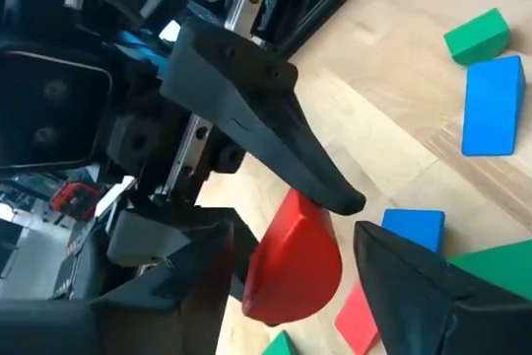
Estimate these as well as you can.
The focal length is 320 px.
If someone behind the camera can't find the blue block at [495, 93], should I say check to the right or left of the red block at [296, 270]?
right

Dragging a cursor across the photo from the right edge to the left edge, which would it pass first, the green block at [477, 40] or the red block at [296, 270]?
the green block

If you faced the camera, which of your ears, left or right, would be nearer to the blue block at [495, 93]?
left

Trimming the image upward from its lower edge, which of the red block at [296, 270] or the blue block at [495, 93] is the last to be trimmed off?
the blue block

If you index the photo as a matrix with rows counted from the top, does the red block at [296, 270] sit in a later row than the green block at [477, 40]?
yes

